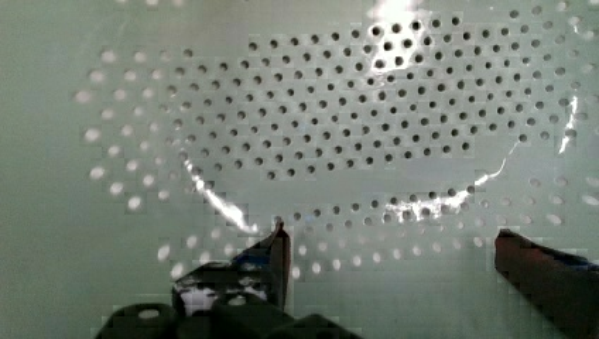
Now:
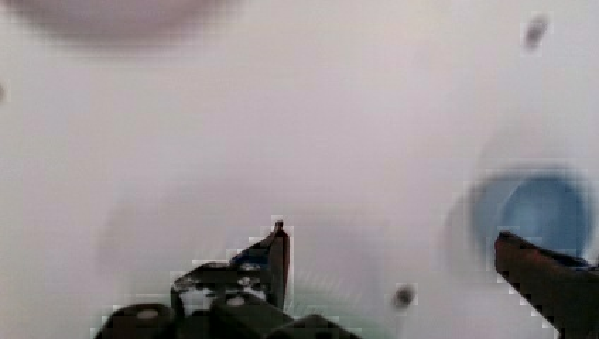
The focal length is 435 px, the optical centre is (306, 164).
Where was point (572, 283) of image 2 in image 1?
on the gripper
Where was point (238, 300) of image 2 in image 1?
on the gripper
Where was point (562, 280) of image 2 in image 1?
on the gripper
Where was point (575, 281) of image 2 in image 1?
on the gripper
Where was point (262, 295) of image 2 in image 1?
on the gripper
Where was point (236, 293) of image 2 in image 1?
on the gripper
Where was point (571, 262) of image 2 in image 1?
on the gripper
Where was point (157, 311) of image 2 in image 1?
on the gripper
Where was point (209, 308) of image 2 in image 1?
on the gripper
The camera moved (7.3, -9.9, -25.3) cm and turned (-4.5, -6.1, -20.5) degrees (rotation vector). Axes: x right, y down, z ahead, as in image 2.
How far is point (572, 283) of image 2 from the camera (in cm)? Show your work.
In image 1: it moves with the camera, so can't triangulate
Depth by eye ≈ 12.4 cm
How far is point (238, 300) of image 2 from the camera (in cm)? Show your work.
In image 1: it moves with the camera, so can't triangulate
Depth by eye ≈ 10.3 cm
